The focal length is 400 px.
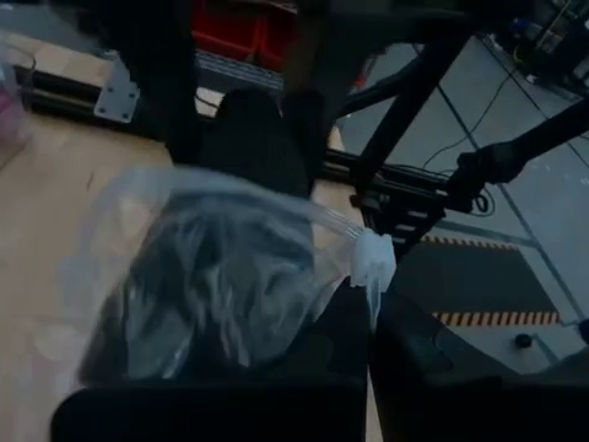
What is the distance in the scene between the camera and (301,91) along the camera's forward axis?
0.142 metres

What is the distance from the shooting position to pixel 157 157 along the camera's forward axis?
0.618 meters

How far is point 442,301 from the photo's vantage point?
177.6 cm

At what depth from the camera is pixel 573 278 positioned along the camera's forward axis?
92.82 inches

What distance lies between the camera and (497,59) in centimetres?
517.6

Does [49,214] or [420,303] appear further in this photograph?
[420,303]

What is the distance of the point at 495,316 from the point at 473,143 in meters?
1.770

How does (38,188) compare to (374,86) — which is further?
(374,86)

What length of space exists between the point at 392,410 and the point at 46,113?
66.3 centimetres

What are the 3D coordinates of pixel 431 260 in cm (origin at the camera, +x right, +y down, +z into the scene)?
(68.7, 20.0, 193.8)

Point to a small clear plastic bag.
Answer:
(199,265)

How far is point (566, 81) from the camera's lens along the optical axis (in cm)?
487.0

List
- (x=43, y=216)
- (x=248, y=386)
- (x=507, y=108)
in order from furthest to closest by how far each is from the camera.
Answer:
(x=507, y=108) → (x=43, y=216) → (x=248, y=386)

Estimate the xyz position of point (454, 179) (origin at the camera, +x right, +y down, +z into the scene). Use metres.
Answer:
(0.342, -0.087, 0.820)

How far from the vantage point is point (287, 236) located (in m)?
0.131

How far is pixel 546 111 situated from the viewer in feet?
14.545

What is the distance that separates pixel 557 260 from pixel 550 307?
522 millimetres

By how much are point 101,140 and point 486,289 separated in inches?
75.08
